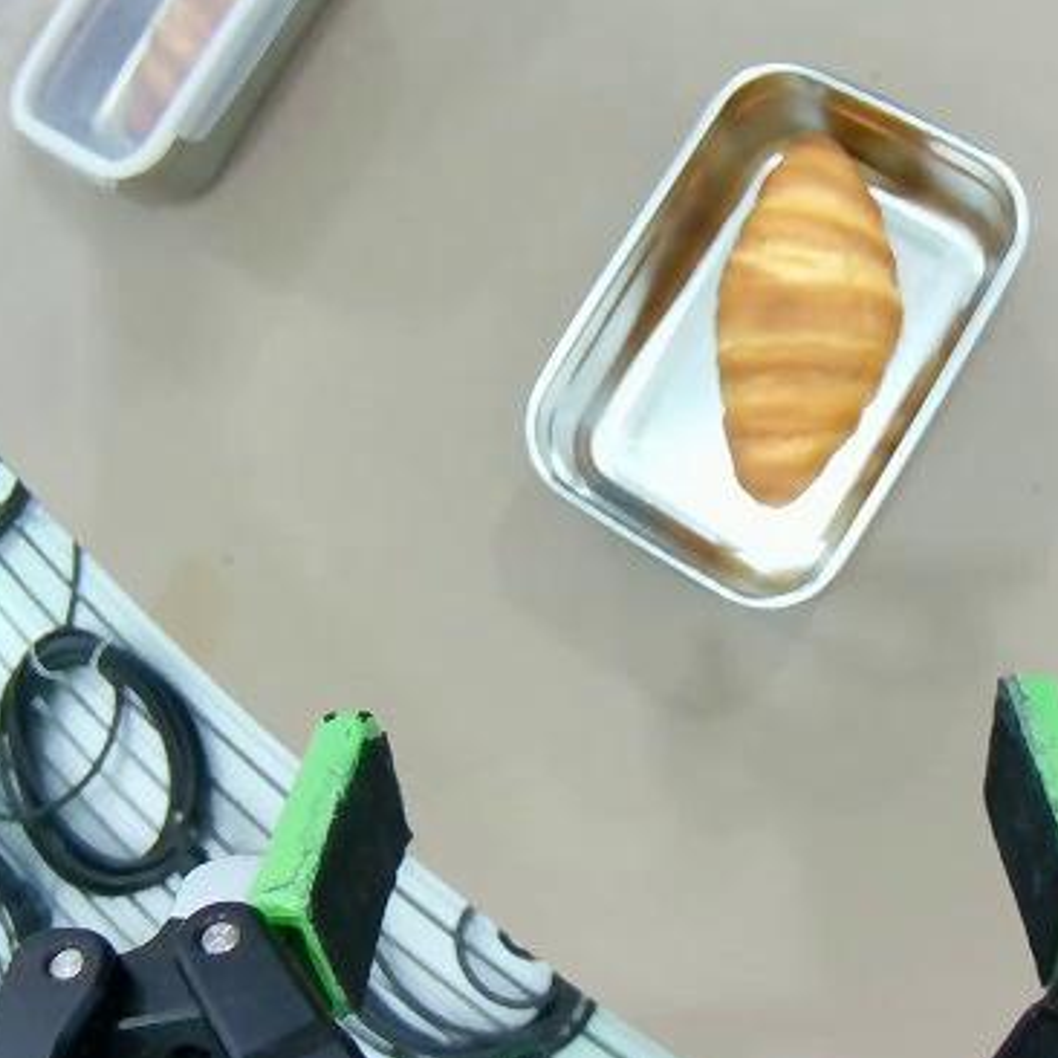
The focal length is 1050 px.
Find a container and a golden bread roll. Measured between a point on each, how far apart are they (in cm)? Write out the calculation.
Container: pixel (163, 47), depth ≈ 46.2 cm
Golden bread roll: pixel (810, 310), depth ≈ 37.1 cm
Difference in the image plane ≈ 34.9 cm
Depth difference = 46.2 − 37.1 = 9.1 cm
Total distance = √(difference in the image plane² + depth difference²) = √(34.9² + 9.1²) = 36.1 cm
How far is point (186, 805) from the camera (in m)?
0.60
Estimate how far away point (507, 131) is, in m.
0.46
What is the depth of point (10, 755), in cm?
62.0
